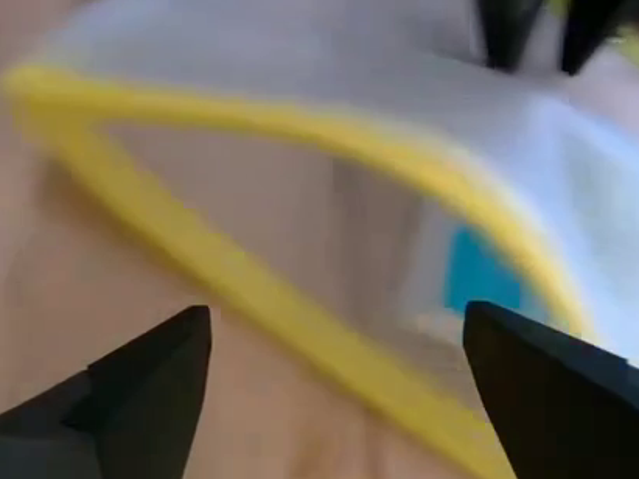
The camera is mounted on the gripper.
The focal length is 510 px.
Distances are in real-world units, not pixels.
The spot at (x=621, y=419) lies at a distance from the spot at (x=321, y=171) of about 120 mm.
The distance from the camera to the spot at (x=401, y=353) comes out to 154 mm.
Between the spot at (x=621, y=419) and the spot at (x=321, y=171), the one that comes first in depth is the spot at (x=621, y=419).
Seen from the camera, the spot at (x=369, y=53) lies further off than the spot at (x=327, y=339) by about 47 mm.
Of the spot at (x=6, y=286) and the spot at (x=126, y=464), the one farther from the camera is the spot at (x=6, y=286).
